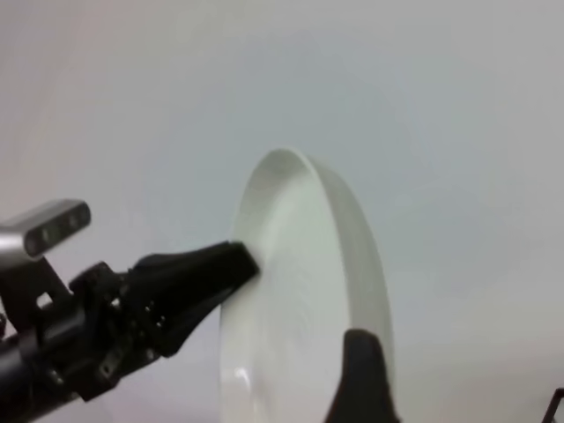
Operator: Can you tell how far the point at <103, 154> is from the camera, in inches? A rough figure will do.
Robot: 33 in.
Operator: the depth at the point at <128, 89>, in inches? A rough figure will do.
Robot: I'd say 30 in.
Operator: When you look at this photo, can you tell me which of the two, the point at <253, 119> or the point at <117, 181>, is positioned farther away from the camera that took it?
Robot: My answer is the point at <117, 181>.
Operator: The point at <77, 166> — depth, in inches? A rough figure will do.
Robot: The depth is 35 in.
